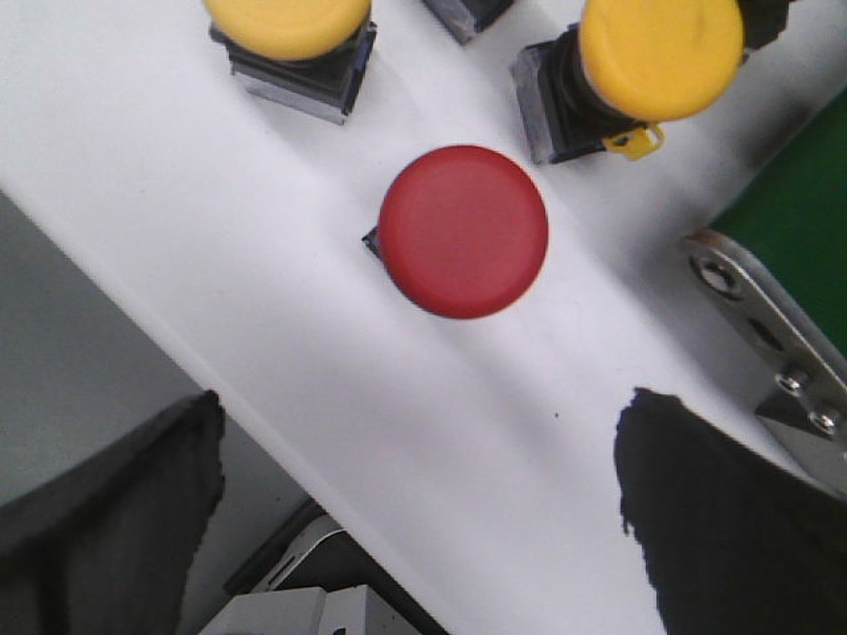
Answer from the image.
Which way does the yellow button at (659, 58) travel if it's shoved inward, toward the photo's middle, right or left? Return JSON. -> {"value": "left"}
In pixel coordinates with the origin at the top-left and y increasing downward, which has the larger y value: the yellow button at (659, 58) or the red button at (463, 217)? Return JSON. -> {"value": "the red button"}
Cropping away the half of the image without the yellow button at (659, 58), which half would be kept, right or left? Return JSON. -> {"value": "right"}
